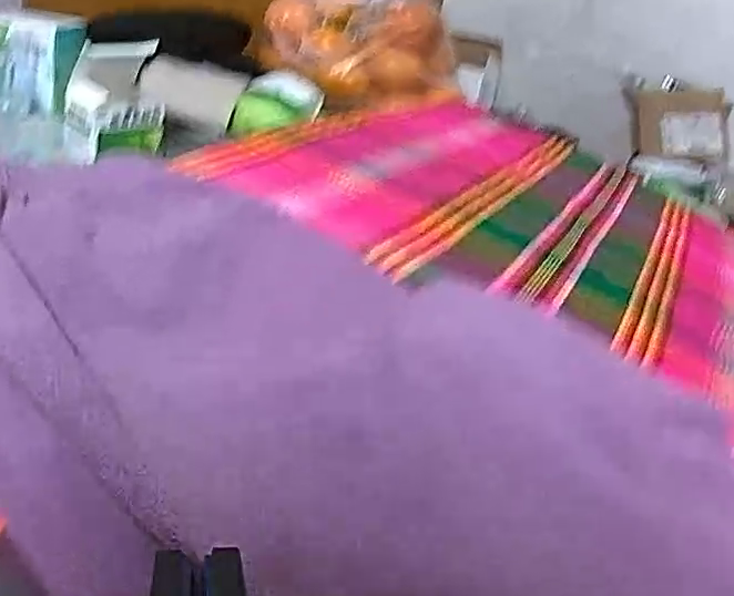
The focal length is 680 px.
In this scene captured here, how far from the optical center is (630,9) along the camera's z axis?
1.33 meters

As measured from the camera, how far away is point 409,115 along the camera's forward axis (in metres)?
0.64

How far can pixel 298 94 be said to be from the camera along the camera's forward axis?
0.75 metres

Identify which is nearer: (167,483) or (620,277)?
(167,483)

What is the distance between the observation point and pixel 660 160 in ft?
4.10

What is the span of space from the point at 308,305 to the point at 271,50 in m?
0.75

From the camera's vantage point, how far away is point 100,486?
0.19 meters

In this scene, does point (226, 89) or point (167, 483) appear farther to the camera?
point (226, 89)

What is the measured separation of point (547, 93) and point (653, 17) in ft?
1.06

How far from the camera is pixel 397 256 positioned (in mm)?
377

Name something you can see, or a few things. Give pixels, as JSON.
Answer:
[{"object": "purple fleece garment", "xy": [425, 433]}]

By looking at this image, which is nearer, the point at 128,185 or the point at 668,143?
the point at 128,185

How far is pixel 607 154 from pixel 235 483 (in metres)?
1.46

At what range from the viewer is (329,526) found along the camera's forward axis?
0.19 meters

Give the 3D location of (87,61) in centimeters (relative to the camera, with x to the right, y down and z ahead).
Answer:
(-28.0, -26.0, 64.8)

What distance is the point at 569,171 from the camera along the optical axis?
621 millimetres

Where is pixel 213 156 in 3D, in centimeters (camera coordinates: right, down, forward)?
(-10.0, -9.6, 44.4)

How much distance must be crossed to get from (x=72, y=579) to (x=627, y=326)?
327mm
